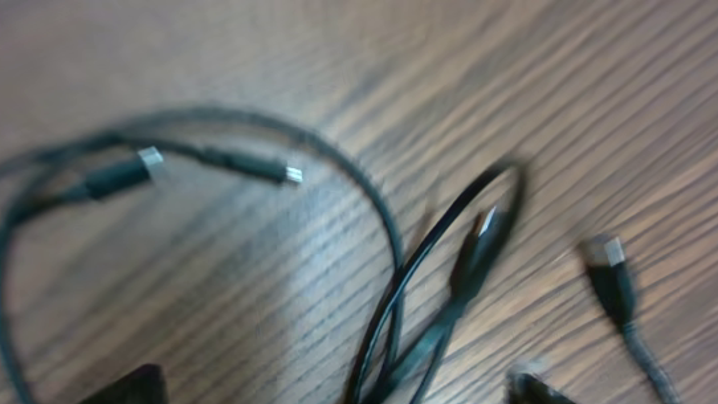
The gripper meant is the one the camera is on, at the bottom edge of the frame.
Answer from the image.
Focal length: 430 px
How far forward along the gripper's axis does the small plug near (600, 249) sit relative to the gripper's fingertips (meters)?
0.115m
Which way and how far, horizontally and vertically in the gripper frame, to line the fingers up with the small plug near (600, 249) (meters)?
0.127m right, then 0.024m down
